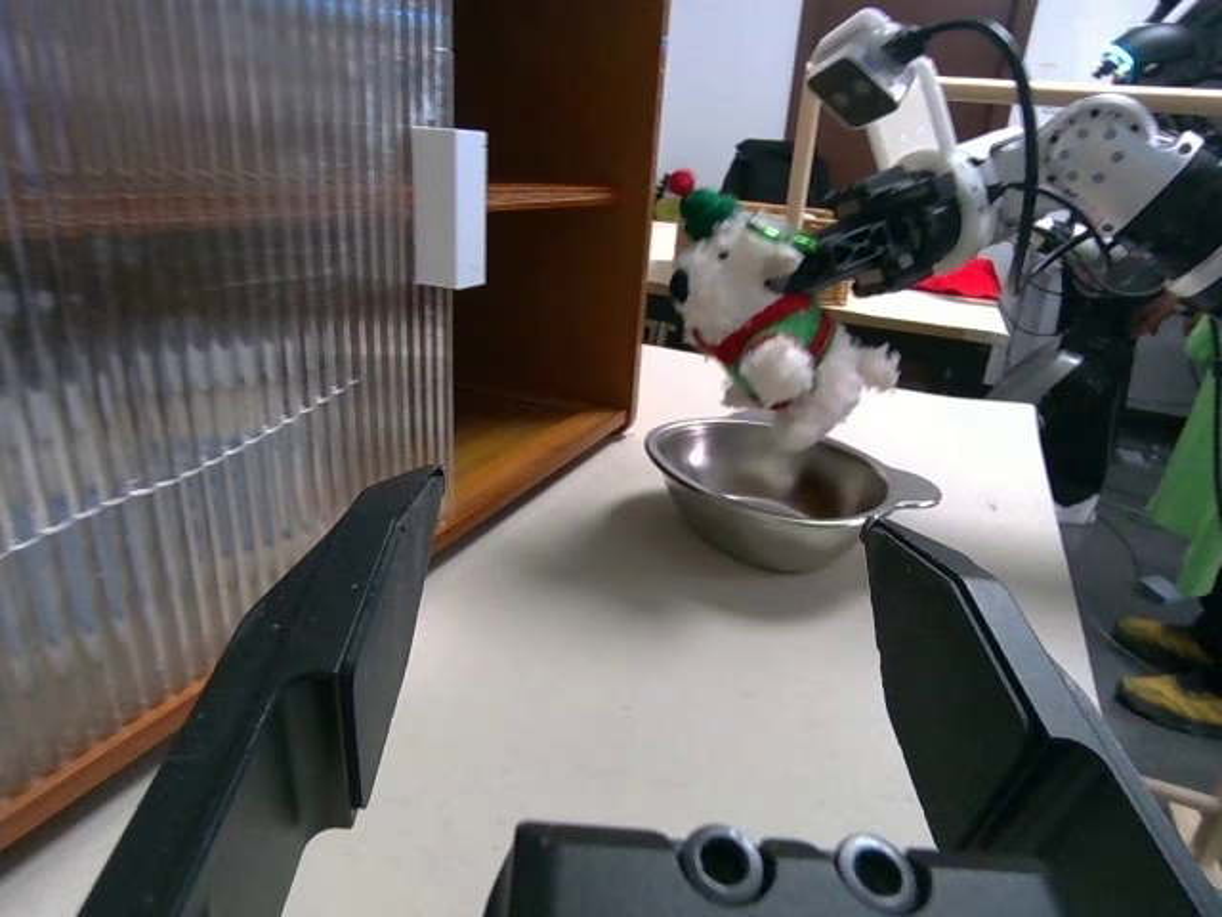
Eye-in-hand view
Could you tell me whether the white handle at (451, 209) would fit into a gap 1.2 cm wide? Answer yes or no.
no

